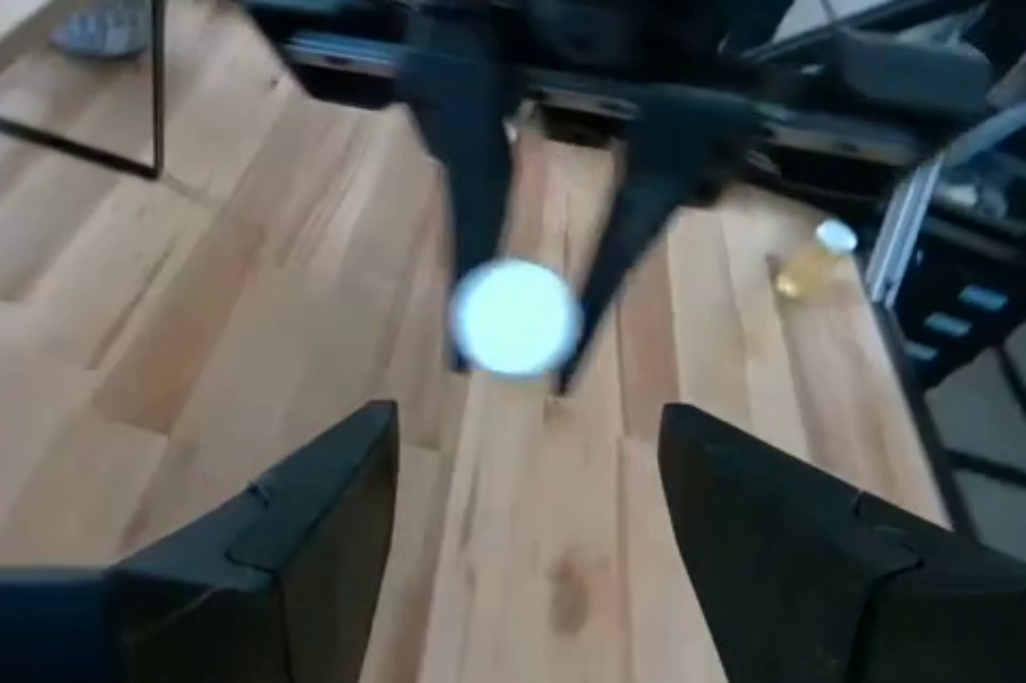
What's the white cap seen at 514,307's width?
a) 0.6 in
b) 1.2 in
=> b)
Tell which is farther away: the yellow bottle seen at 803,277 or the white cap seen at 514,307.
a) the yellow bottle
b) the white cap
=> a)
